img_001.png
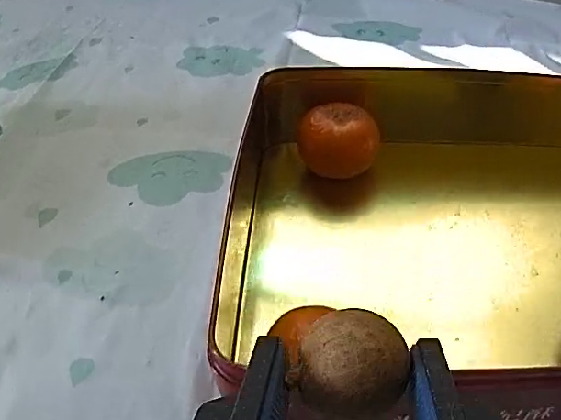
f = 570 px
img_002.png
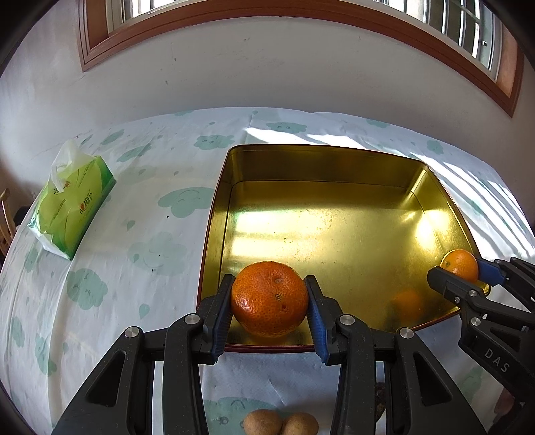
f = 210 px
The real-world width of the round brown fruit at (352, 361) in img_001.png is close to 2.3 cm.
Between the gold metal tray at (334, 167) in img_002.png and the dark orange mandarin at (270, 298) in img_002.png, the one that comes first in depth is the dark orange mandarin.
